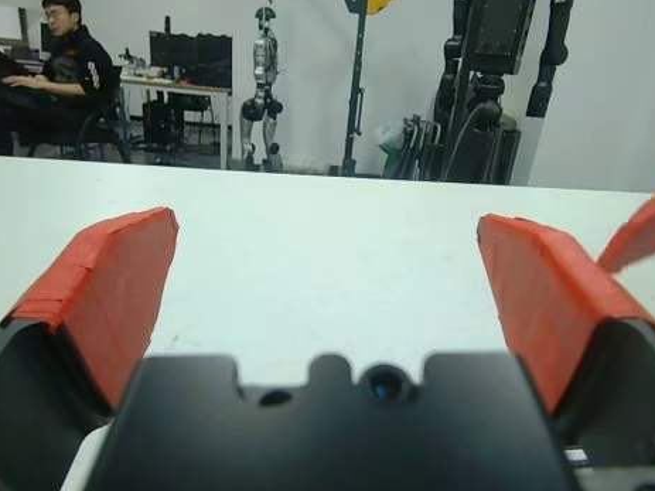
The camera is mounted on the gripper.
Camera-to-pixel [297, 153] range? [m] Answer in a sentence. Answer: From where the picture was taken, pixel [297, 153] is about 2.54 m away.
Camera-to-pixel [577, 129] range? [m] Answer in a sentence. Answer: From where the picture was taken, pixel [577, 129] is about 1.95 m away.
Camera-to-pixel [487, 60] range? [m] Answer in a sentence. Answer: From where the picture was taken, pixel [487, 60] is about 1.45 m away.
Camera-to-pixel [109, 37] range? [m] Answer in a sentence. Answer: From where the picture was taken, pixel [109, 37] is about 3.20 m away.
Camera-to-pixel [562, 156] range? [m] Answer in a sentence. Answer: From where the picture was taken, pixel [562, 156] is about 2.00 m away.
